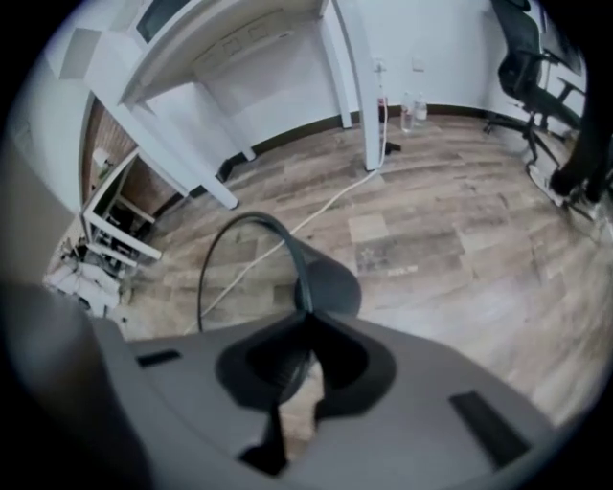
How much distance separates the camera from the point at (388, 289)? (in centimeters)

34.0cm.

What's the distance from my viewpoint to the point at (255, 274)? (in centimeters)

49.8cm.

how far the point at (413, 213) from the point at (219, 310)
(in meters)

0.782m.

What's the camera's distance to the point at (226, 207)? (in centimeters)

78.8cm.

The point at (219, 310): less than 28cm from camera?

No.

